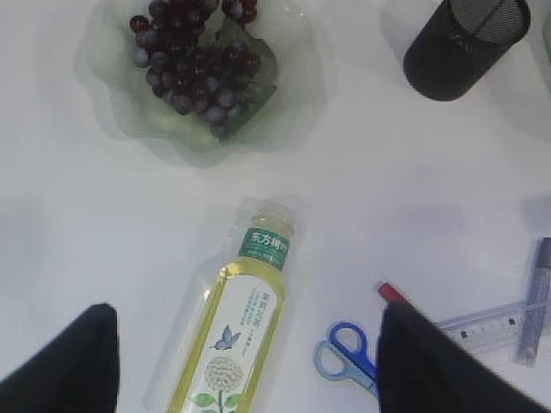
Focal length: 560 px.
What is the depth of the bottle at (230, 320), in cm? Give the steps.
Actual size ≈ 5.6 cm
Endpoints: (205, 311), (272, 335)
Size in the image = √((272 − 205)² + (335 − 311)²) = 71 px
Distance = focal length × actual size / size in the image = 560 × 5.6 / 71 = 44.2 cm
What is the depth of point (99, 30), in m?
0.530
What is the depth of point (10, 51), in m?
0.566
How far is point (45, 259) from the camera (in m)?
0.499
